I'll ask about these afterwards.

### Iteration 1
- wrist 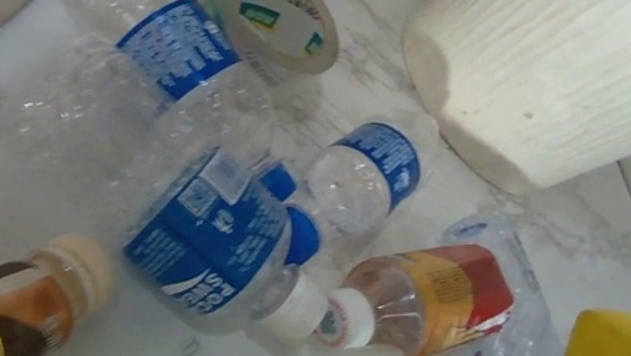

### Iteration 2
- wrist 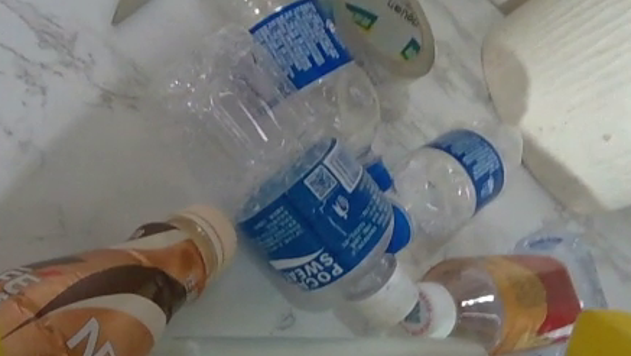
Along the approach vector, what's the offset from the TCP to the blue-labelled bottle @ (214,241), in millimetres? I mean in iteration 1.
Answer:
113 millimeters
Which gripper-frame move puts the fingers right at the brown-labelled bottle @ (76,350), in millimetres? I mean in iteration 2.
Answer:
left 59 millimeters, down 54 millimeters, forward 44 millimeters

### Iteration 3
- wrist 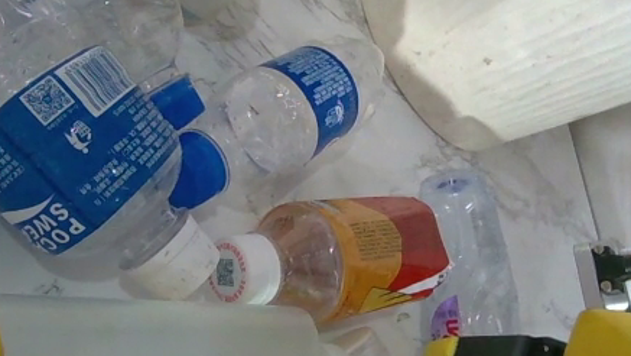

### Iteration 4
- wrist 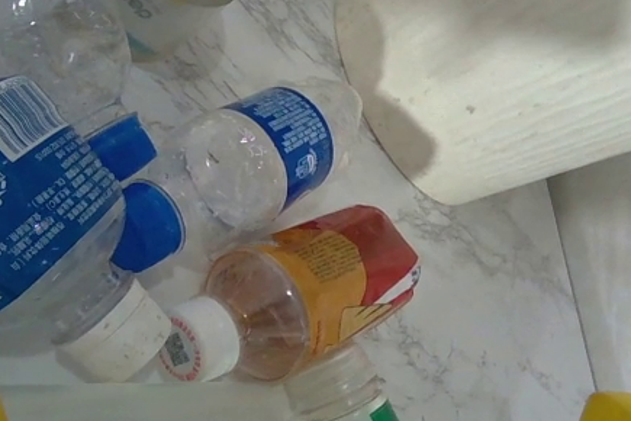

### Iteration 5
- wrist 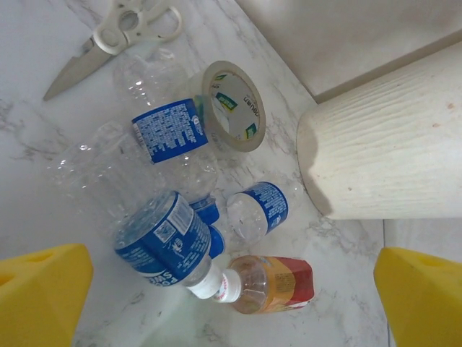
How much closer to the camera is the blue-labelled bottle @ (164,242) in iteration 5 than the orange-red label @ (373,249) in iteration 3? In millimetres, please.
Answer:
63 millimeters

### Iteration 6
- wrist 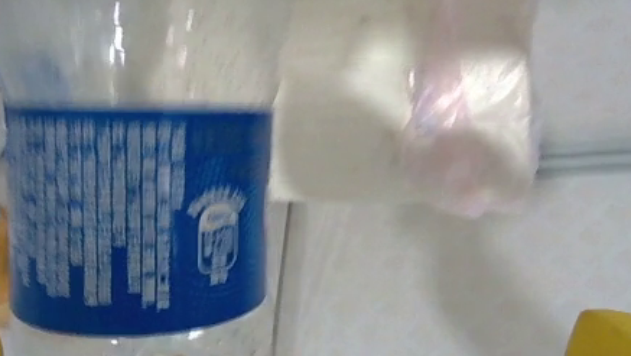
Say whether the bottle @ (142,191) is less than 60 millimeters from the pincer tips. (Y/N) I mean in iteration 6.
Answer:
Y
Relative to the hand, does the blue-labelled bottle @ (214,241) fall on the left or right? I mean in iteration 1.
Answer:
left
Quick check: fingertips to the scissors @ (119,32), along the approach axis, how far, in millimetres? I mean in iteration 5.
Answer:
221 millimeters
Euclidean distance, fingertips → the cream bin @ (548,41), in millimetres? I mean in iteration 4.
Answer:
325 millimeters
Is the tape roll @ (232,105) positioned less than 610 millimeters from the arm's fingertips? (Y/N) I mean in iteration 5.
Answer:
Y
